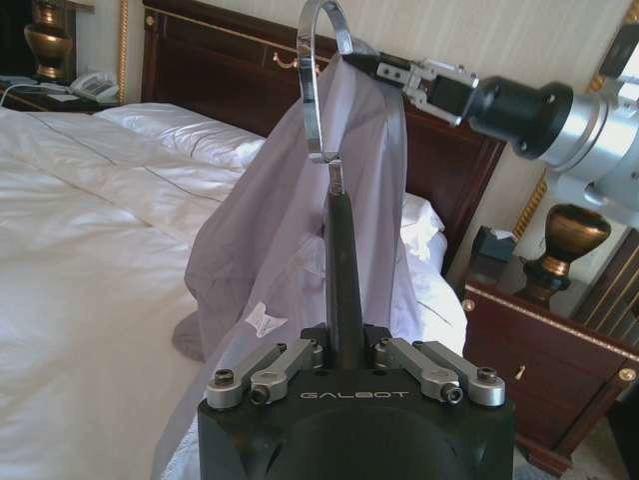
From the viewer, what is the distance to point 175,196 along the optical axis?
1153mm

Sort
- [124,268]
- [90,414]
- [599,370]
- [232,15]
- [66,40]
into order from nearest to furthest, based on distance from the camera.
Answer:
[90,414] → [124,268] → [599,370] → [232,15] → [66,40]

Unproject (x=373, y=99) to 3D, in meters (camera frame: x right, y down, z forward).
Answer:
(0.048, -0.132, 0.356)

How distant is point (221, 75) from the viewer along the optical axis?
6.650 ft

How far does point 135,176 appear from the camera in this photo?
3.892 feet

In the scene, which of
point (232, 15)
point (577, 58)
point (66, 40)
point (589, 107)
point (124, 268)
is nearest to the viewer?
point (589, 107)

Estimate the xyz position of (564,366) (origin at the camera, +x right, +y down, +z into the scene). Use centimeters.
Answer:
(81.9, 40.6, 131.1)

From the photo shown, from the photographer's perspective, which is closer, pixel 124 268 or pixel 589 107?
pixel 589 107

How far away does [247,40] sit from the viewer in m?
1.902

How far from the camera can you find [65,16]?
232.2 cm

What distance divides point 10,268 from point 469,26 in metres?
1.733

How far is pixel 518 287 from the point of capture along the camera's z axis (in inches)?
55.53

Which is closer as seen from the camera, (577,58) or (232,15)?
(577,58)

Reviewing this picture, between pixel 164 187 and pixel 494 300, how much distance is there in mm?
1127

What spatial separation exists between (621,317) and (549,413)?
44.3cm

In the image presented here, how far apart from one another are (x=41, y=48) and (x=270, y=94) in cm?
131.8

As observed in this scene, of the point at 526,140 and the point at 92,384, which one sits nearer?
the point at 526,140

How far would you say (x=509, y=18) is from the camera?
152.2cm

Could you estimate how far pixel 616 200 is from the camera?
349 millimetres

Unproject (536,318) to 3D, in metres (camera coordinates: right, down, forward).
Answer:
(0.713, 0.241, 1.292)

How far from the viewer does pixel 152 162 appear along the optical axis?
4.412ft

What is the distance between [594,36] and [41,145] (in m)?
1.979

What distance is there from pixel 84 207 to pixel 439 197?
139.8 cm
